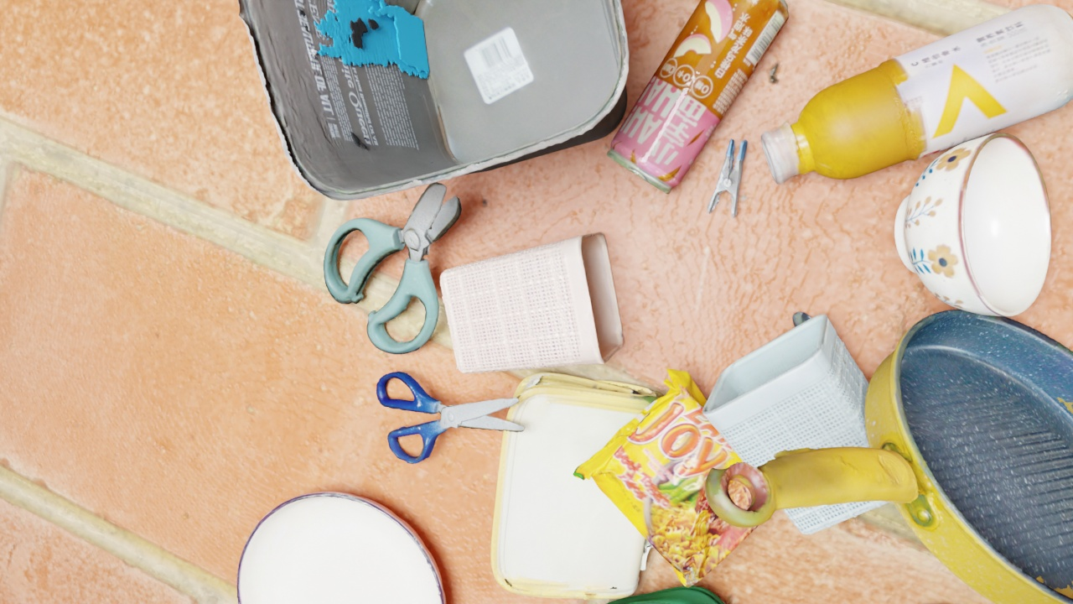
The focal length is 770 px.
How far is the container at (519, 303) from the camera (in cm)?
57.1
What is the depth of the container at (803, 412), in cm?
52.7
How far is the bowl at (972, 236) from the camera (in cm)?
50.0
